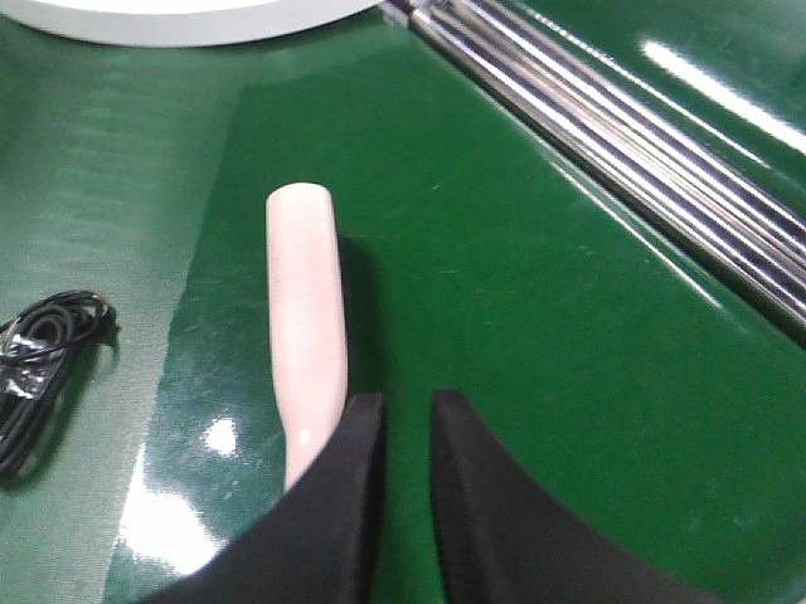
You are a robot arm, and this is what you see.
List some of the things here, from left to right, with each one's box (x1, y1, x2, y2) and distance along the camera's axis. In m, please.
black cable bundle: [0, 291, 115, 478]; 0.355 m
pink cylindrical object: [267, 182, 348, 489]; 0.315 m

